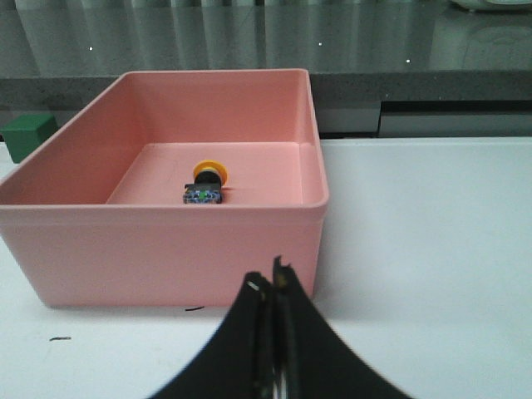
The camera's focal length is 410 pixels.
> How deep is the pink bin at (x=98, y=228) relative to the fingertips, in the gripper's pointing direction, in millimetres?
about 154 mm
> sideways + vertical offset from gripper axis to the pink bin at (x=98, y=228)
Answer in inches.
4.6 in left / 2.0 in down
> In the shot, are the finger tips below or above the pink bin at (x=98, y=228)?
below
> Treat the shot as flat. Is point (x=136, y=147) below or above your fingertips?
above
